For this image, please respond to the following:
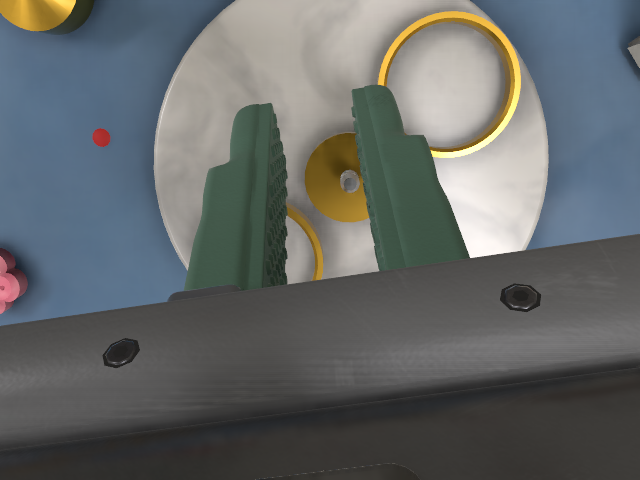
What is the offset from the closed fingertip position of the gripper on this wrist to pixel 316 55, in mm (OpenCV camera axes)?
(0, -29, 30)

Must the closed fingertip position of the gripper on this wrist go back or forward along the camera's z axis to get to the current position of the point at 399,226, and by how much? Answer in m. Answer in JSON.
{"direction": "back", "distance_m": 0.056}

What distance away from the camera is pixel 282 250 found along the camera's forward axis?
5.20 inches

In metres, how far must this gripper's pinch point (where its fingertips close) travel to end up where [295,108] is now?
0.038

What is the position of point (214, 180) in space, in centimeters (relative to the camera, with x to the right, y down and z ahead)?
(-2.3, -1.3, 12.8)

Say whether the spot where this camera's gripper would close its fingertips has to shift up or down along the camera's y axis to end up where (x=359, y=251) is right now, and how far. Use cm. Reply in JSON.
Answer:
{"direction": "down", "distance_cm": 3.5}

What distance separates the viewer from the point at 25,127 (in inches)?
8.58

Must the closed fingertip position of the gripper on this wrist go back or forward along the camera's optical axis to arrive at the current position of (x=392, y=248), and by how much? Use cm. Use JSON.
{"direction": "back", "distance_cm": 5.9}

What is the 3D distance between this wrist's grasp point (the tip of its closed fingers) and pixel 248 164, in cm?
3.7

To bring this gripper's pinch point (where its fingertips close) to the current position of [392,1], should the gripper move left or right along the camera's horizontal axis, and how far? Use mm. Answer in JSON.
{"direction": "right", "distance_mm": 24}

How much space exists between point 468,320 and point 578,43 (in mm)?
172

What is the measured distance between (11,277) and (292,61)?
13.6 centimetres

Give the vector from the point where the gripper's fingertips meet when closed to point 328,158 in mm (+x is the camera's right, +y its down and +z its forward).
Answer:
(4, 4, 33)

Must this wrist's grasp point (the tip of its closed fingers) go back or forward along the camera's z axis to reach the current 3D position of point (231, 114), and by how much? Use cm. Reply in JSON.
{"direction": "forward", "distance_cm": 3.6}

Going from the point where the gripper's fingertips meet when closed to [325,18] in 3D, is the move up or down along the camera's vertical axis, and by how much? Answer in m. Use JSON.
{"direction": "up", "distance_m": 0.040}

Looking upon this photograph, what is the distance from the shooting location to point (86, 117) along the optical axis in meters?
0.216

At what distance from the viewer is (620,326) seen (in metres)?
0.066

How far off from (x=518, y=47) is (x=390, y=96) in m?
0.085

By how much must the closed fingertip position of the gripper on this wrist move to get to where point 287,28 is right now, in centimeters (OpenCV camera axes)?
(-1.0, -3.8, 2.9)

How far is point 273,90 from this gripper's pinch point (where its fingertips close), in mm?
41
